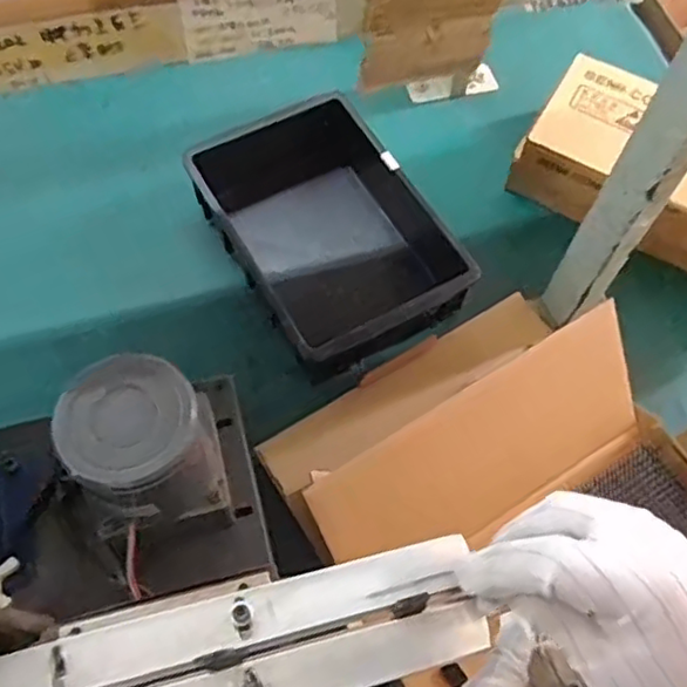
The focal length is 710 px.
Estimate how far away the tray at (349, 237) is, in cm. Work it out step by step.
Edge pixels: (264, 118), (403, 341)
True span ~ 28.7 cm
Span in the image = sqrt((403 - 264)**2 + (341 - 118)**2) = 263 px
Distance from the camera = focal length * true span / span in the image = 710 * 28.7 / 263 = 77.5 cm
